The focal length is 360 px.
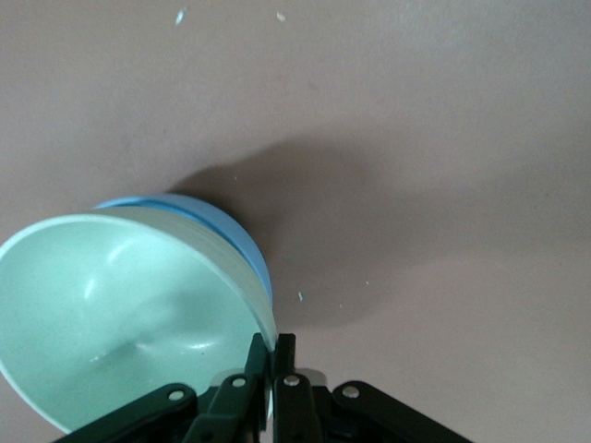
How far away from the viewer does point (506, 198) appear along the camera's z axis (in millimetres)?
206

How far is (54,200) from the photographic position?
0.259 metres

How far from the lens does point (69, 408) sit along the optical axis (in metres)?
0.170

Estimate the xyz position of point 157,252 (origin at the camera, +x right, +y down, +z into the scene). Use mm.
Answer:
(-73, 15, 186)

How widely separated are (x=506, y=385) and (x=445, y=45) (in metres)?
0.233

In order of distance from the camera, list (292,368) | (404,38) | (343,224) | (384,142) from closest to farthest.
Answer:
(292,368)
(404,38)
(384,142)
(343,224)

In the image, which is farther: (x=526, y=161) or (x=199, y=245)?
(x=526, y=161)

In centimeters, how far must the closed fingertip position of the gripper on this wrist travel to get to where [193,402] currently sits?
5.9

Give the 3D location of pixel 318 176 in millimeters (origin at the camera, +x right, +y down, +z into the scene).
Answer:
(12, -28, 220)

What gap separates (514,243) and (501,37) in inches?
4.56

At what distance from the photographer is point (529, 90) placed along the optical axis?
0.602ft

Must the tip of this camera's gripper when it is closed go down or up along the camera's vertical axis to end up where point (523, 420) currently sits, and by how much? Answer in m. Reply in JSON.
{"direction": "down", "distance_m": 0.087}

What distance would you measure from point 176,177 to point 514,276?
8.90 inches

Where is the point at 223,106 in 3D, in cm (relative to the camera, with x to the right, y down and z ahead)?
(-4.4, -7.0, 21.3)

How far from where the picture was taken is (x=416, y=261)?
0.758 feet

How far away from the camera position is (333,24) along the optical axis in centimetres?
18.7

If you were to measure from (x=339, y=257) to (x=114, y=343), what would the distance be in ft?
0.466

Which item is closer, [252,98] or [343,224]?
[252,98]

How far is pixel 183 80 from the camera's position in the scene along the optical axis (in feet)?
0.693

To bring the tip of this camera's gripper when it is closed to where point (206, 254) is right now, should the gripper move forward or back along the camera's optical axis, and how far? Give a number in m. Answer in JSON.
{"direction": "back", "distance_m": 0.031}

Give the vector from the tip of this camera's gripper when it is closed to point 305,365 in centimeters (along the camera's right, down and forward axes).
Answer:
(1.7, 5.2, 11.4)

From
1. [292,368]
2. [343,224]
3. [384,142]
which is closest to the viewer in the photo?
[292,368]

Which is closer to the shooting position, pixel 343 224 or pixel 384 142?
pixel 384 142

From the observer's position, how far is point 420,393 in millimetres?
270

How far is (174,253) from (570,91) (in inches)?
8.66

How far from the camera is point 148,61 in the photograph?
0.210 m

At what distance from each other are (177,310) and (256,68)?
5.64 inches
